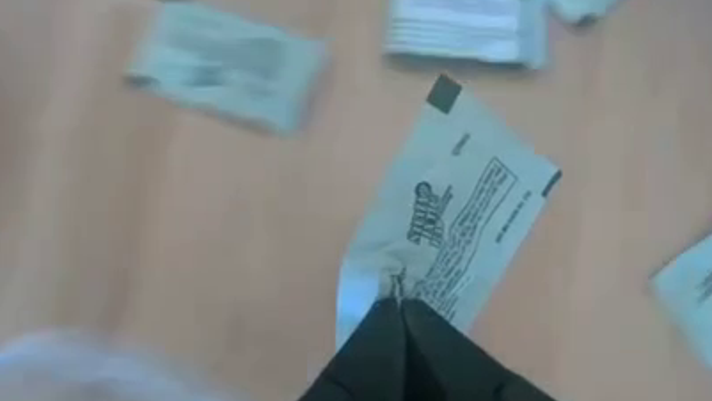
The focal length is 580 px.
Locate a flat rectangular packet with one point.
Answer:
(451, 201)

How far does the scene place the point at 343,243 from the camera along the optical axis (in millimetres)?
187

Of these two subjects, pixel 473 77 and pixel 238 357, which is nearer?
pixel 238 357

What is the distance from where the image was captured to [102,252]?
0.187m

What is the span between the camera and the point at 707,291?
7.28 inches

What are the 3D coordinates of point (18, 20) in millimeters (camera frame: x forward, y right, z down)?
(205, -121, -64)

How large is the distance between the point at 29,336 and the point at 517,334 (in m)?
0.158

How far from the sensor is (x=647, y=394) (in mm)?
178

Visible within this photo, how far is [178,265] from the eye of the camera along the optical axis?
18.6 centimetres

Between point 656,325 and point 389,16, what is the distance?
13.5 cm

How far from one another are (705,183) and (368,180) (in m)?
0.111

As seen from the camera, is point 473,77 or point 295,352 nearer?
point 295,352

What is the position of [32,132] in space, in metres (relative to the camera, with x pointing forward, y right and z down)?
(0.196, -0.112, -0.023)

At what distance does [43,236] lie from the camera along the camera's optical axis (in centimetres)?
18.8

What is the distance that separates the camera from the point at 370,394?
0.226ft

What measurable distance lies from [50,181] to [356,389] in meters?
0.163

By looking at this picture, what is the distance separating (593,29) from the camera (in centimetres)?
20.5
